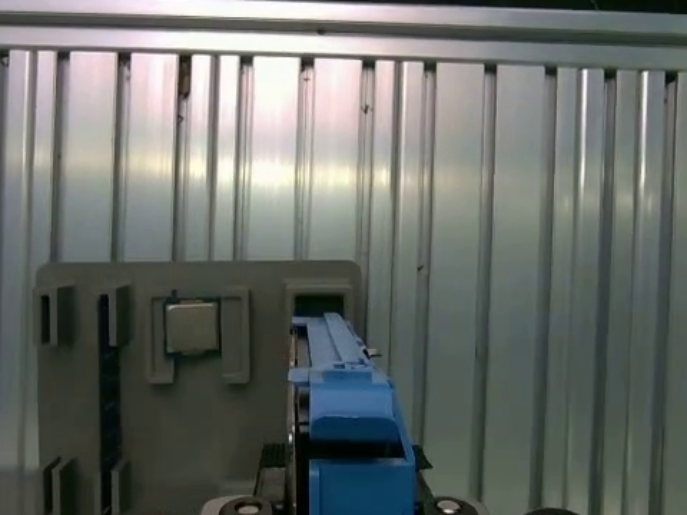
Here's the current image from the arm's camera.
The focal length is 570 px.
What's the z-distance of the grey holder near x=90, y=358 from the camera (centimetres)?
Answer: 35.0 cm
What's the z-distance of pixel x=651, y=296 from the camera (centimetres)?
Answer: 38.6 cm
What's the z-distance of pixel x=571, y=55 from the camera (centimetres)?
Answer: 37.9 cm
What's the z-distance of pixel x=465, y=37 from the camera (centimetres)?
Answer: 37.8 cm
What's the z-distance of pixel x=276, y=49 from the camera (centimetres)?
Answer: 36.5 cm
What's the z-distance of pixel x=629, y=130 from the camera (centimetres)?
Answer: 38.4 cm
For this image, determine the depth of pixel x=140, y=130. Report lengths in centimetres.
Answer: 35.9 cm
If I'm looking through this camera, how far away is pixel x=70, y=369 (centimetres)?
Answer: 34.9 cm
